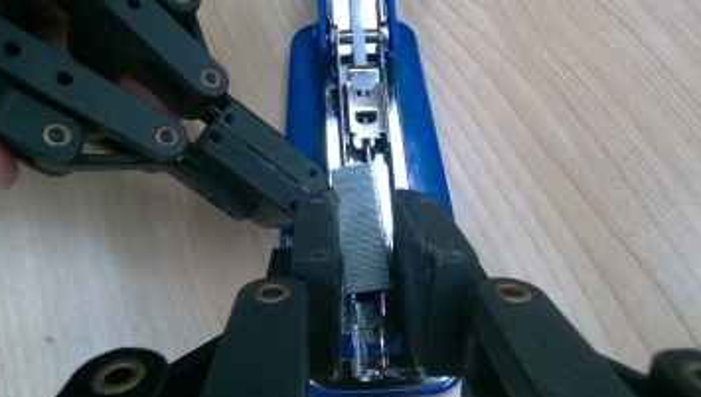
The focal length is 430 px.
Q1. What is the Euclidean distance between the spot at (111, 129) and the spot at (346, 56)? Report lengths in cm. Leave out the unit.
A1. 7.5

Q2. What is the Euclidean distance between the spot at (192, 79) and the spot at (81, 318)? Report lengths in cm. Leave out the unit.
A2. 9.0

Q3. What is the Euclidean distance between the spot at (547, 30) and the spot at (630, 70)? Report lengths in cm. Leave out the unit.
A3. 3.5

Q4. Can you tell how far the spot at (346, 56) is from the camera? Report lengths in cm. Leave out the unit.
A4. 13.8

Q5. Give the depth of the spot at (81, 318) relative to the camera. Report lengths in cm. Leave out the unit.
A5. 13.6

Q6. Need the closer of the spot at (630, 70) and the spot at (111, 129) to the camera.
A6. spot at (111, 129)

